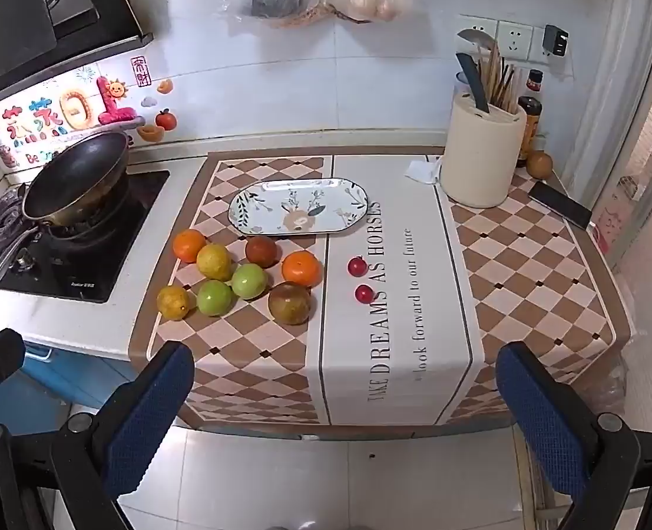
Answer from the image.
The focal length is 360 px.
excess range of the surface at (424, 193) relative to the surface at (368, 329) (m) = 0.189
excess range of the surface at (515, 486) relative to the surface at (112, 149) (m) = 0.224
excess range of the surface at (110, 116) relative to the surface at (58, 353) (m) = 0.176
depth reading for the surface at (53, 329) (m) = 0.582
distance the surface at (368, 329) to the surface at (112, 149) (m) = 0.722
